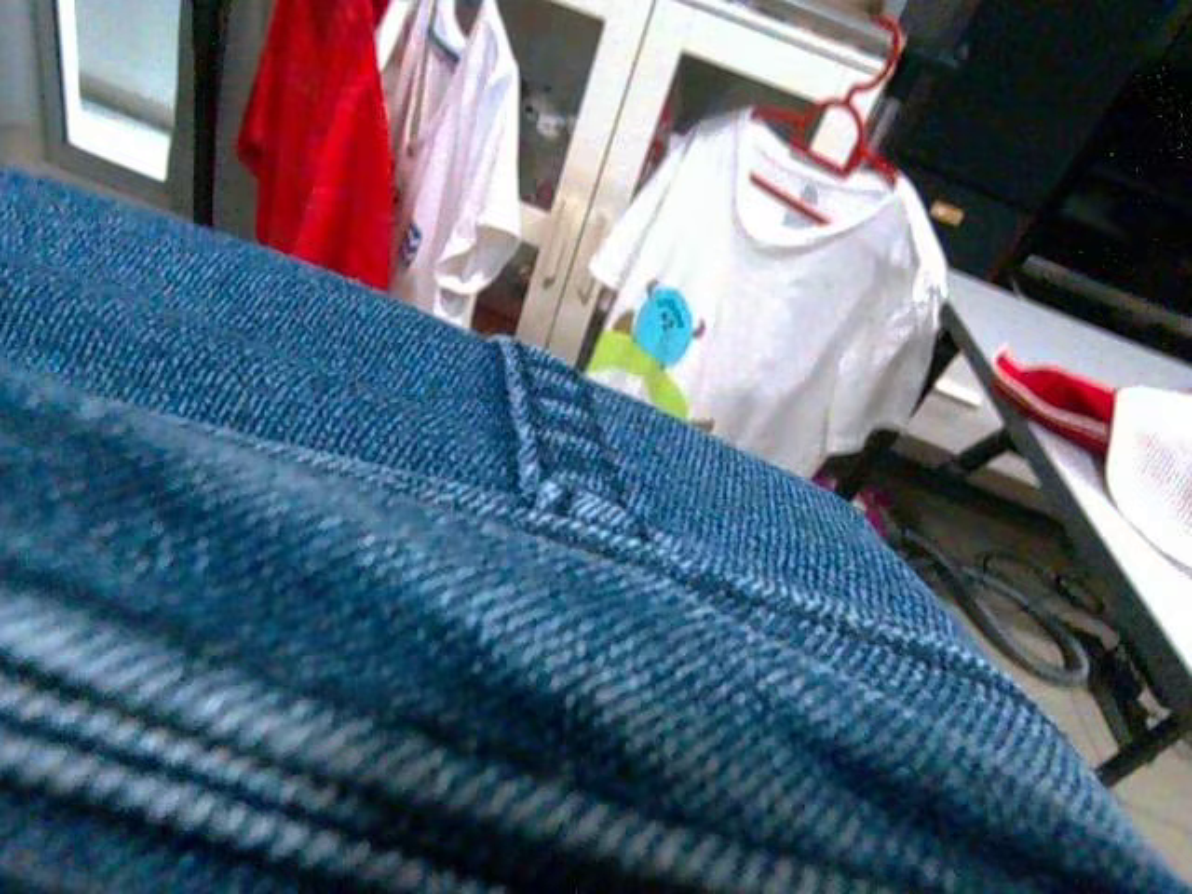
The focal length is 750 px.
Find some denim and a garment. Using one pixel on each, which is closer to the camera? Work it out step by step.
Denim: pixel (382, 606), depth ~ 7.1 cm
Garment: pixel (792, 321), depth ~ 79.4 cm
Comparison: 7.1 < 79.4
Closer: denim
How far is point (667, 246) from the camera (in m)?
0.871
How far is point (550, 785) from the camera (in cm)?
6.9
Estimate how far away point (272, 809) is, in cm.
6.4
